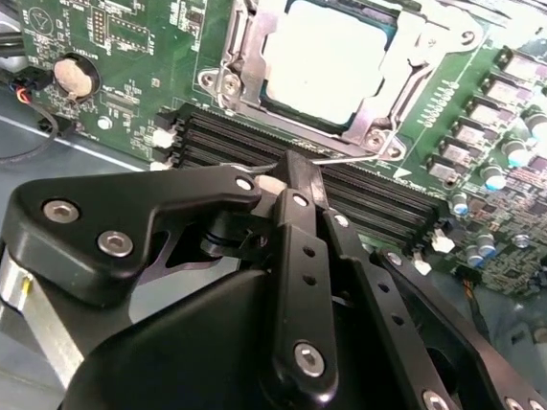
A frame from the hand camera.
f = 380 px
Q1. If I'm looking through this camera, how far away is the spot at (482, 130), in cm? Roughly is fine.
A1. Around 16 centimetres

Q2. Along the viewing direction, how far away is the metal-framed socket near (241, 62), in cm? Roughly is fine.
A2. Around 16 centimetres

Q3. depth of the green motherboard near (136, 57)
Give it in cm. Roughly is fine.
A3. Around 18 centimetres

Q4. What is the true 3D distance from the cpu near (331, 52) to the green motherboard near (136, 57), in cm? Roughly is fine.
A4. Around 9 centimetres

Q5. what is distance of the spot at (364, 269) to the camera
Give it in cm. Roughly is fine.
A5. Around 10 centimetres

Q6. Which one's nearer, the spot at (328, 8) or the spot at (470, 249)?
A6. The spot at (328, 8)

Q7. Measure how far the spot at (323, 221) and the metal-framed socket near (241, 62) are from each other. Give it in cm. Roughly is fine.
A7. Around 8 centimetres

